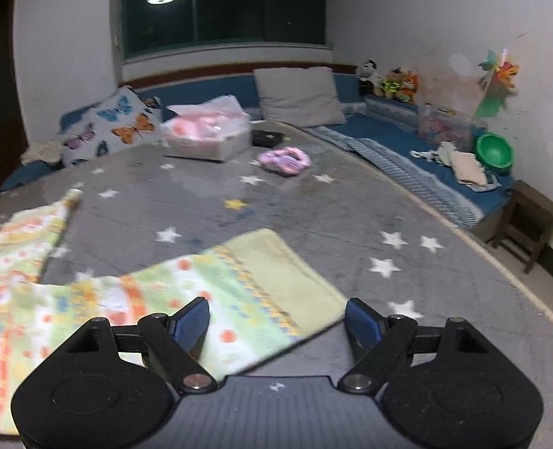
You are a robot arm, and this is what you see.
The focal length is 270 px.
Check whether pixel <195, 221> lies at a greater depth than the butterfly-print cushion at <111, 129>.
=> no
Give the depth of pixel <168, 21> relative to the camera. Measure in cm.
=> approx. 178.3 centimetres
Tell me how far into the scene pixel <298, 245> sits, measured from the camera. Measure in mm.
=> approx. 215 millimetres
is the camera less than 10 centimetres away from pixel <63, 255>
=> no
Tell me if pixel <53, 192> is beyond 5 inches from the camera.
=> yes
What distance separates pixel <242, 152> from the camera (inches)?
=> approx. 15.8 inches
